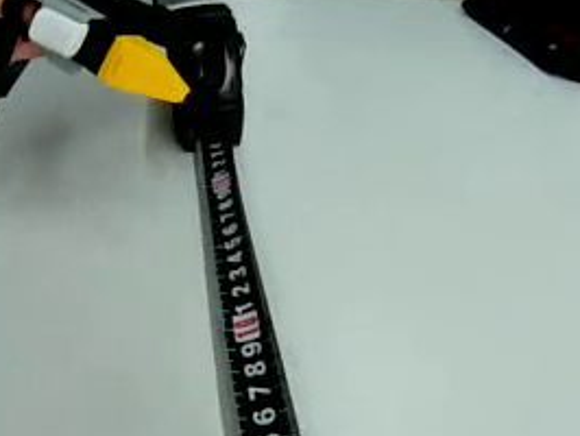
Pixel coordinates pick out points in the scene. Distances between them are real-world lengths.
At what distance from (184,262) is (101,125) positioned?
0.546ft

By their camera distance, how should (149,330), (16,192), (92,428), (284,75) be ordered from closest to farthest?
(92,428) < (149,330) < (16,192) < (284,75)

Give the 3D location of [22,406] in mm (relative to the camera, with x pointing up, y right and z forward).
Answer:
(-72, -114, 159)

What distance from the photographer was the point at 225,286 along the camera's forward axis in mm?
195

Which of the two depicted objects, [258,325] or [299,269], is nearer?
[258,325]

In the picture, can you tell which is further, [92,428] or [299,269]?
[299,269]

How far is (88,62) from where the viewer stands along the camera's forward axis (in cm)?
21.3

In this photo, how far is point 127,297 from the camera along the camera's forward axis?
20.1cm

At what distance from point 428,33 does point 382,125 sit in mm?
236

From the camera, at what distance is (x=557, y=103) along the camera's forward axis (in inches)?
14.73

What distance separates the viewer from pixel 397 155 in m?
0.28

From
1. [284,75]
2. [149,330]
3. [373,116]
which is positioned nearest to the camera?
[149,330]

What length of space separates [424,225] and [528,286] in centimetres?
6.3

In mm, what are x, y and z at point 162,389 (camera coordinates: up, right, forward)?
(-65, -51, 167)

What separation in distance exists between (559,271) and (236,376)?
177 millimetres

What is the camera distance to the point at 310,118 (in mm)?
315

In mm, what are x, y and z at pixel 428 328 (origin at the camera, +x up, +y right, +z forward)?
(-46, 60, 189)

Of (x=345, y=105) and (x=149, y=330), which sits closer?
(x=149, y=330)

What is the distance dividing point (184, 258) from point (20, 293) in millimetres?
88

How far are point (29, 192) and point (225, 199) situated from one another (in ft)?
0.45

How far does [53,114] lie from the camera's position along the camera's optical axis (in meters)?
0.35

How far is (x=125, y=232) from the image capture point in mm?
234

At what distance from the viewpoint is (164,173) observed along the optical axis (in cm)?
27.0
